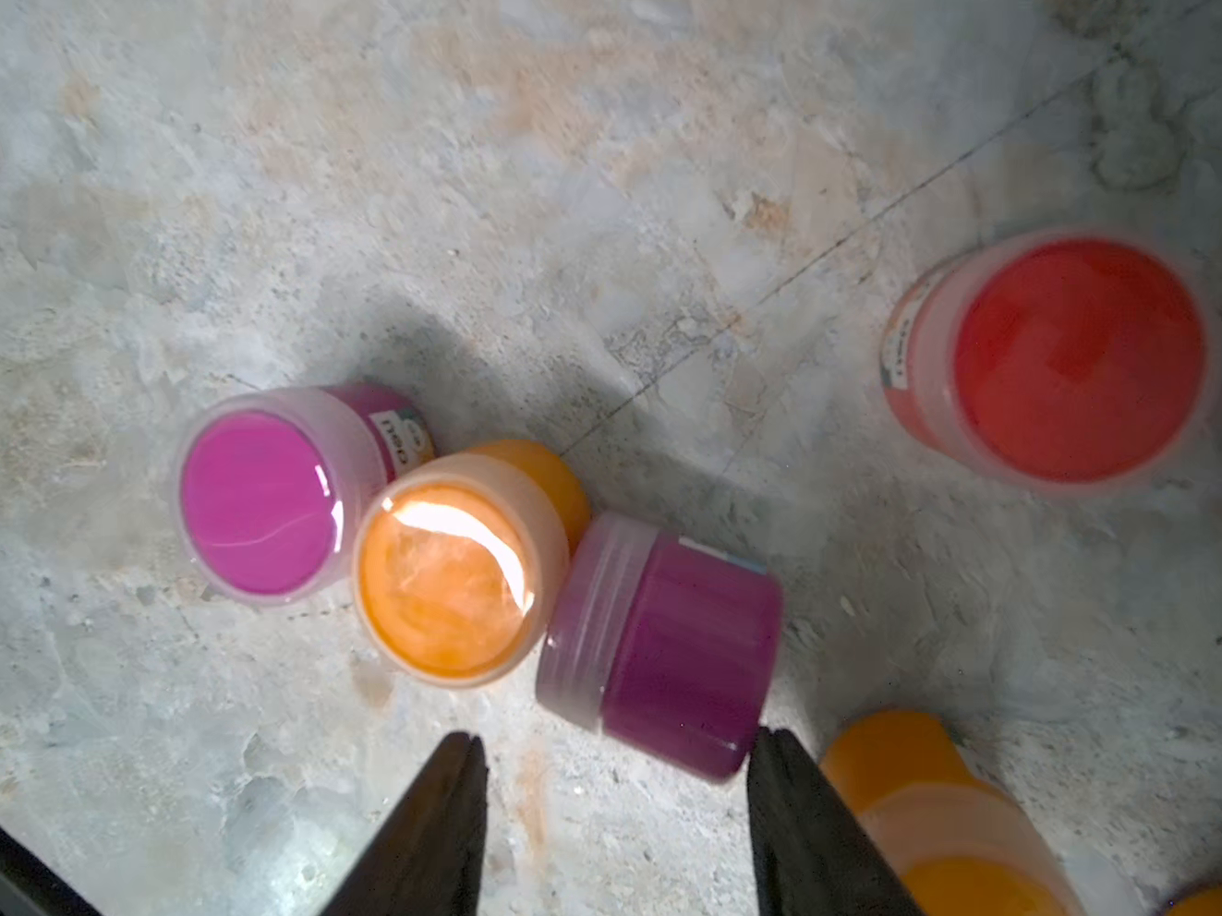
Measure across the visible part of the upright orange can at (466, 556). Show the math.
Actual size ≈ 3.3 cm
Edge pixels: (366, 516), (557, 592)
Apparent size = √((557 - 366)² + (592 - 516)²) = 206 px
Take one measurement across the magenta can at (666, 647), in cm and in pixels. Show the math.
Actual size ≈ 3.4 cm
Edge pixels: (556, 605), (769, 687)
Apparent size = √((769 - 556)² + (687 - 605)²) = 228 px
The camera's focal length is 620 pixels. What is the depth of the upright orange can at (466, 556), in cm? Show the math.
Distance from the camera = focal length · actual size / apparent size = 620 · 3.3 / 206 = 9.9 cm
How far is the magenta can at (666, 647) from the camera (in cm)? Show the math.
Distance from the camera = focal length · actual size / apparent size = 620 · 3.4 / 228 = 9.2 cm
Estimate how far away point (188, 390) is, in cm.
14.0
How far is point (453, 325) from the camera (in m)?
0.129
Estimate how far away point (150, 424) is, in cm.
14.3
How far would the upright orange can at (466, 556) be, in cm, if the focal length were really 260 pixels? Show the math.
Distance from the camera = focal length · actual size / apparent size = 260 · 3.3 / 206 = 4.2 cm
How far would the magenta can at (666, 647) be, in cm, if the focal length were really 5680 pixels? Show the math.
Distance from the camera = focal length · actual size / apparent size = 5680 · 3.4 / 228 = 84.7 cm
